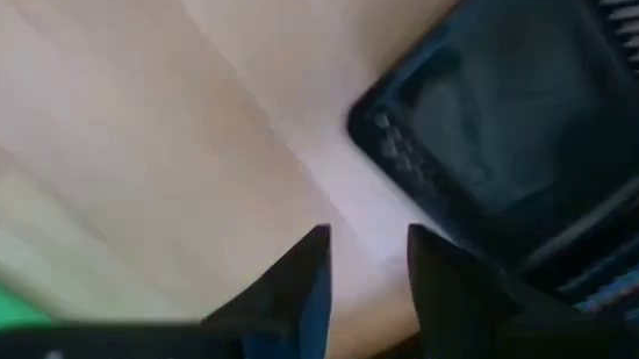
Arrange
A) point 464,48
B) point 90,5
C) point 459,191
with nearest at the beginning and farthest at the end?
point 90,5 → point 464,48 → point 459,191

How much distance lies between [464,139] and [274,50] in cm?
9.5

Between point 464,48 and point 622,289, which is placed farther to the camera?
point 622,289

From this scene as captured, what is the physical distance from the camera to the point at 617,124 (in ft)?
0.596

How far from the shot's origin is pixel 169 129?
6.22 inches

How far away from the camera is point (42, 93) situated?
14.6 centimetres

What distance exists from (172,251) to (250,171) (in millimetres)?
55

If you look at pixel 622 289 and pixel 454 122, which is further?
pixel 622 289

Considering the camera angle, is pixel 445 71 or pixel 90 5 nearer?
pixel 90 5

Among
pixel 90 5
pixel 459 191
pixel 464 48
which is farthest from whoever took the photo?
pixel 459 191

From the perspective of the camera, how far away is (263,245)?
0.185 m

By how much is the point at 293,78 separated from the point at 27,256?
0.470 ft

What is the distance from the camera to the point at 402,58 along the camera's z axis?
160 mm

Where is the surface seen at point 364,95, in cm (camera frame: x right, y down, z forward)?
(2.0, -3.7, 16.4)

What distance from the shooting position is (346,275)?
20.0cm

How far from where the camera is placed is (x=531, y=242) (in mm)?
201

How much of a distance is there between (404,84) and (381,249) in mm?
86

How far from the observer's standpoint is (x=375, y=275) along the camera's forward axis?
0.203 meters

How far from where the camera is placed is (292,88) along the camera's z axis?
0.524 feet

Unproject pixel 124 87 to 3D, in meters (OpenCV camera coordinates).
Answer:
(-0.077, -0.036, 0.150)

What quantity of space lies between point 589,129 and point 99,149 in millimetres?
227

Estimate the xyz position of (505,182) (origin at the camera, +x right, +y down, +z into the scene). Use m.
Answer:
(0.094, 0.002, 0.186)

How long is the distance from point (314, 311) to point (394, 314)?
15.1 centimetres
